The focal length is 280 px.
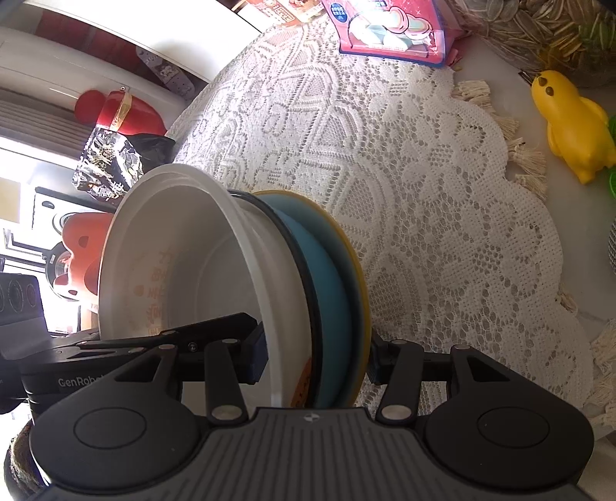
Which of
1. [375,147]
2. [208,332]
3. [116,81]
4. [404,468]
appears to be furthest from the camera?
[116,81]

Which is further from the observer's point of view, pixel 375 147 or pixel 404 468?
pixel 375 147

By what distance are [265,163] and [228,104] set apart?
0.171m

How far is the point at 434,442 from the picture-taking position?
4.4 centimetres

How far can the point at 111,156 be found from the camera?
40.2 cm

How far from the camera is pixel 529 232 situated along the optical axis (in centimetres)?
12.1

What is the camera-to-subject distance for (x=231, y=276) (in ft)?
0.495

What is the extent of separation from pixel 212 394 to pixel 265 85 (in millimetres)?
358

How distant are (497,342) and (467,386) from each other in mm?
88

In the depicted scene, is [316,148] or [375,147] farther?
[316,148]

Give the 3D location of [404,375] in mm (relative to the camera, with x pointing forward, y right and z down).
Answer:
(72, 25, 32)

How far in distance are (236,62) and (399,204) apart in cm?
40.0

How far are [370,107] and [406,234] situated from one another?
0.114m

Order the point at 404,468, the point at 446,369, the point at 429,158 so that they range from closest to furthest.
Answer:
the point at 404,468, the point at 446,369, the point at 429,158

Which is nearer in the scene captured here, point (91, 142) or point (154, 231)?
point (154, 231)

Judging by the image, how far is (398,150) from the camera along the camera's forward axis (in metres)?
0.186

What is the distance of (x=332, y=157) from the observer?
8.74 inches

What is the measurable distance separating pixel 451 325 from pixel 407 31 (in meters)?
0.216

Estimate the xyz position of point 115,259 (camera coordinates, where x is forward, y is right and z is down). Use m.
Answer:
(0.127, -0.105, 0.000)

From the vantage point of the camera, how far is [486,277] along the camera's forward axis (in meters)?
0.136

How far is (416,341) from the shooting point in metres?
0.157

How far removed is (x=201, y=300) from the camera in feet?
0.514

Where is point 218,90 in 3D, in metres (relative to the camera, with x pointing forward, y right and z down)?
(0.399, -0.154, -0.280)
